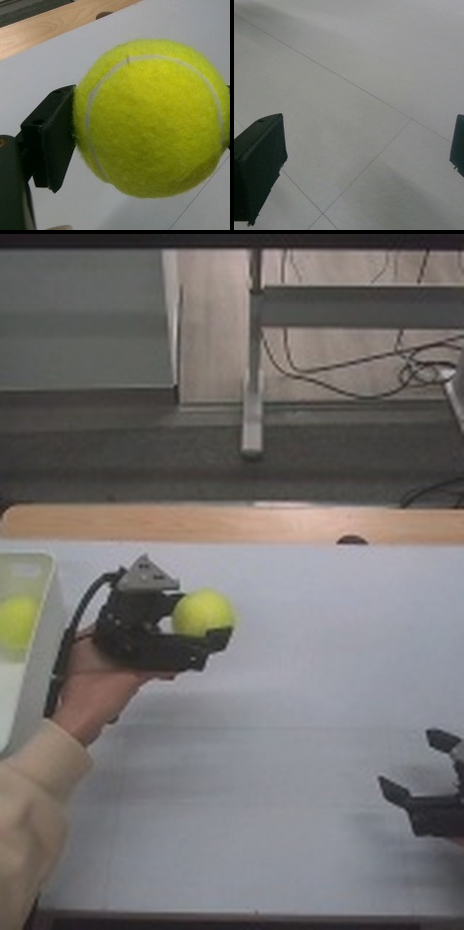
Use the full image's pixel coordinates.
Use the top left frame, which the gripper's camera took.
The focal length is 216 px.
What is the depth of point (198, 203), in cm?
21.9
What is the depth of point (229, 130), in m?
0.09
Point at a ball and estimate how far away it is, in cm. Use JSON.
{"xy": [153, 116], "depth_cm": 7.7}
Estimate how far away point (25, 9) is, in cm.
156.4
